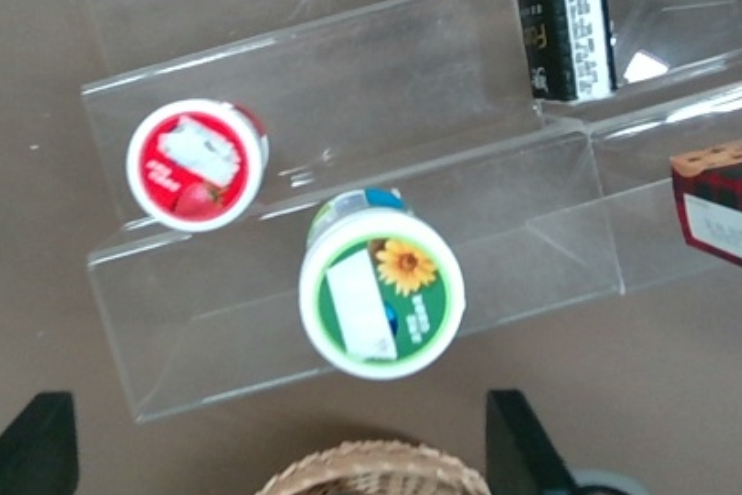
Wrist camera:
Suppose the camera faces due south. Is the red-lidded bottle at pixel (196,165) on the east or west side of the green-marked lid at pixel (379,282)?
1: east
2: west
1
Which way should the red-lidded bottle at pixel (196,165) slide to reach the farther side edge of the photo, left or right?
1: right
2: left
1
